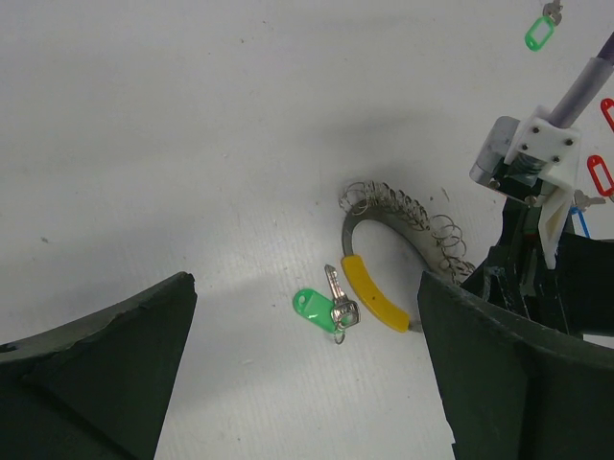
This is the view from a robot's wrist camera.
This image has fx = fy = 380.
1. Measuring how far the red key at x=596, y=163 is from the yellow segment at x=387, y=311, with the tape's end hooked on the yellow segment at x=387, y=311, which way does the tape run across the photo: right or left?
right
2. Is it untrue that the red key at x=596, y=163 is not right of the yellow segment at x=387, y=311?
yes
